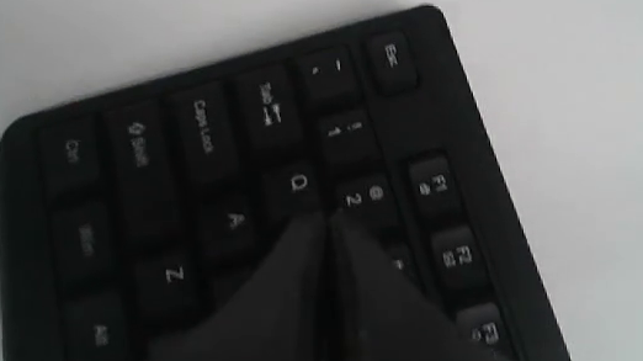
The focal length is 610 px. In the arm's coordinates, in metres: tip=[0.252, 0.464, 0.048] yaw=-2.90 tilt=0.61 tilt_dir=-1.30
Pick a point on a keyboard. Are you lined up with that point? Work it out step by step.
Keyboard: at (203, 136)
Going straight down, the gripper lands at: (325, 283)
Offset right in the image ≈ -0.035 m
Offset up in the image ≈ 0.039 m
Image right, in the arm's axes = (cos(yaw), sin(yaw)) = (cos(-2.90), sin(-2.90)) = (-0.971, -0.239)
Image up, in the arm's axes = (-sin(yaw), cos(yaw)) = (0.239, -0.971)
Move = offset right · image right + offset up · image up = -0.035 · (-0.971, -0.239) + 0.039 · (0.239, -0.971) = (0.043, -0.030) m
New position = tip + move = (0.252, 0.464) + (0.043, -0.030) = (0.295, 0.434) m
Distance to move = √(0.043² + (-0.030)²) = 0.052 m
Lined up (within 0.02 m)? 0.052 ≥ 0.02, so no
